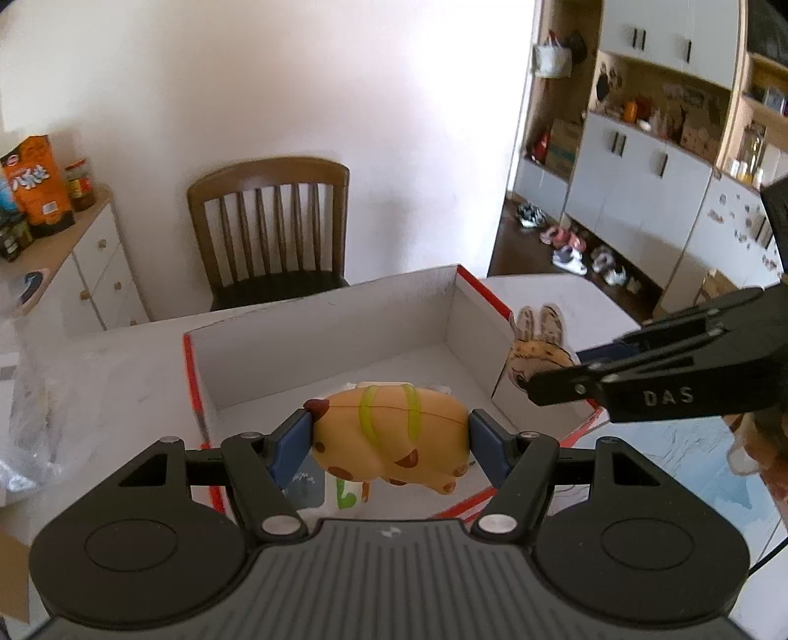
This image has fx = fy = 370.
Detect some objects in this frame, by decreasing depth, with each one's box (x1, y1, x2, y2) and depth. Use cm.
1. white drawer cabinet: [514, 158, 568, 221]; 255.0 cm
2. shoe: [517, 203, 546, 229]; 251.1 cm
3. cardboard box: [545, 119, 583, 179]; 215.9 cm
4. shoe: [552, 245, 588, 276]; 212.1 cm
5. shoe: [591, 245, 615, 274]; 211.2 cm
6. white tote bag: [534, 31, 572, 78]; 203.8 cm
7. shoe: [604, 265, 628, 286]; 198.0 cm
8. white drawer cabinet: [565, 113, 712, 288]; 171.0 cm
9. brown wooden chair: [187, 157, 350, 310]; 103.7 cm
10. white drawer cabinet: [25, 203, 149, 357]; 67.1 cm
11. cardboard box: [184, 266, 594, 522]; 42.3 cm

